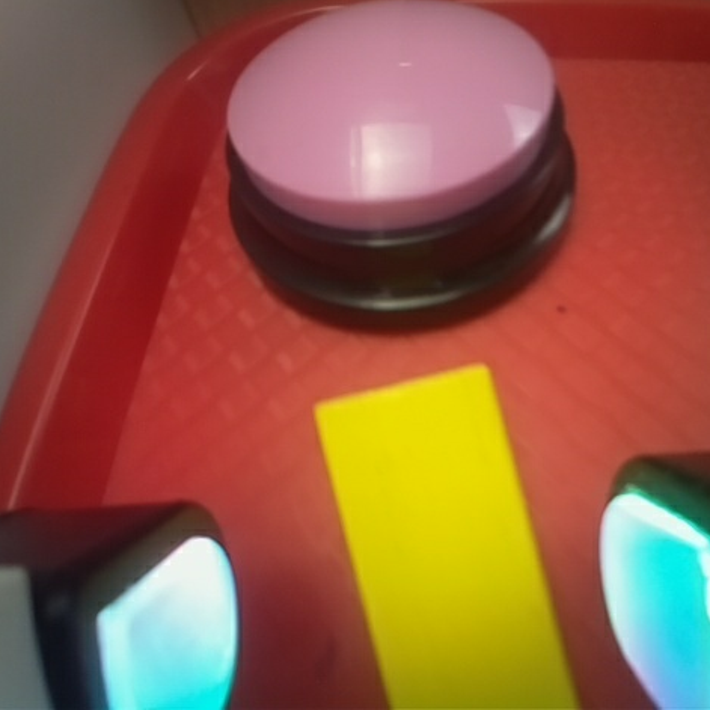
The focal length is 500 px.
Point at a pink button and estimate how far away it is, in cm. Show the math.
Pixel: (392, 113)
Endpoints: (229, 134), (554, 94)
Apparent size = √((554 - 229)² + (134 - 94)²) = 327 px
Physical size ≈ 6.8 cm
Distance from the camera = focal length · physical size / apparent size = 500 · 6.8 / 327 = 10.4 cm
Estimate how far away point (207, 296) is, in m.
0.124
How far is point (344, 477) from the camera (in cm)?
8.6
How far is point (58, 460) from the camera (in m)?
0.097
